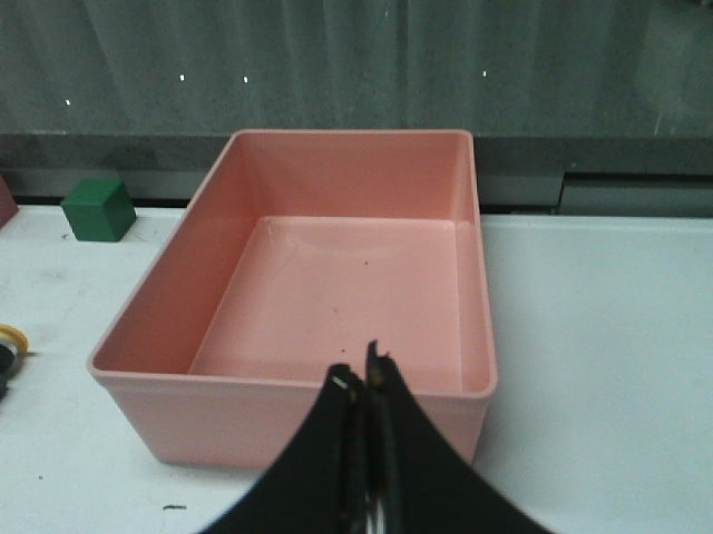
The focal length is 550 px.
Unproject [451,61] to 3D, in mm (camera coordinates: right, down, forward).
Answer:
(129, -252, 722)

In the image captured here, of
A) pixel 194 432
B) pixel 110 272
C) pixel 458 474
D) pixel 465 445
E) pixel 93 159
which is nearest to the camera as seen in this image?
pixel 458 474

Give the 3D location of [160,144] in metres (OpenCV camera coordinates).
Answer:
(-0.207, -0.119, 0.593)

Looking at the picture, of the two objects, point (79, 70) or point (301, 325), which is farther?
point (79, 70)

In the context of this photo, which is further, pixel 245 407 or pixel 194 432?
pixel 194 432

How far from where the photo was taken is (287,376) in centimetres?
43.5

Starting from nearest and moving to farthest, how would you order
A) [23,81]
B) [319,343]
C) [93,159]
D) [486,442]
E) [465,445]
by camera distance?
[465,445], [486,442], [319,343], [93,159], [23,81]

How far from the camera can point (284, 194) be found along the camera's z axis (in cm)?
59.4

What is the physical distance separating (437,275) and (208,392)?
26.9 cm

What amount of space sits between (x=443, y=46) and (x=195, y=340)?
0.546 m

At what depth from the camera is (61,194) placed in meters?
0.661

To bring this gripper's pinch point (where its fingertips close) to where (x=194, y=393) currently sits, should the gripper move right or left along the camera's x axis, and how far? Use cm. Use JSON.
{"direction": "left", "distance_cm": 9.5}

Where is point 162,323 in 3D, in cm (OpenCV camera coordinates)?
(-14.0, 5.1, 40.3)

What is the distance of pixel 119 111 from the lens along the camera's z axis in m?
0.642

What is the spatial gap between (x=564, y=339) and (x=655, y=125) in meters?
0.250

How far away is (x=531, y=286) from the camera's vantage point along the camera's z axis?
509 millimetres

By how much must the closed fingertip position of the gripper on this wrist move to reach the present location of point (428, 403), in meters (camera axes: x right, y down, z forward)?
(0.038, 0.050, 0.183)

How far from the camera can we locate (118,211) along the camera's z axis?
0.599 m

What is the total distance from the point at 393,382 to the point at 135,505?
0.334 metres

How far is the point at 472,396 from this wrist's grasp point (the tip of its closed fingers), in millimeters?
191

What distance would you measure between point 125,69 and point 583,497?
73.1 cm

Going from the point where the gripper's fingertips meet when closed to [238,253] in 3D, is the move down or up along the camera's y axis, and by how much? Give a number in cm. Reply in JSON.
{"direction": "up", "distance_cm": 3.3}

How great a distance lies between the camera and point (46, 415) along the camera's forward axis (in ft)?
1.396

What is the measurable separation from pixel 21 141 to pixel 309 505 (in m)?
0.676

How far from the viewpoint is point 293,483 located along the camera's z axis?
2.84 inches

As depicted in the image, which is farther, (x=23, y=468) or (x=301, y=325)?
(x=301, y=325)

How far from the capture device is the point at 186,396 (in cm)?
32.4
